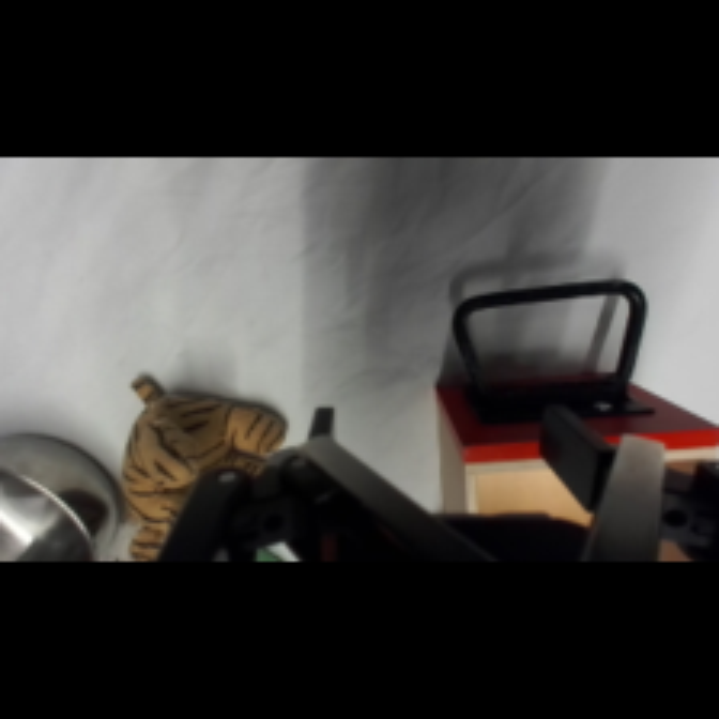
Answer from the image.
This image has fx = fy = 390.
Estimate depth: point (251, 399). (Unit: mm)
Roughly 270 millimeters.
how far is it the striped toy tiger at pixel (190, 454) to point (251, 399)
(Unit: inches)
Roughly 2.8 inches.
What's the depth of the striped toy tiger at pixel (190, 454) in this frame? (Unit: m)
Roughly 0.205 meters.
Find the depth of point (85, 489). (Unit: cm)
Roughly 26.6 centimeters.
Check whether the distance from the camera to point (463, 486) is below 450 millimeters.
Yes.
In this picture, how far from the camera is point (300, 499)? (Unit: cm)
Roughly 10.2 centimeters.
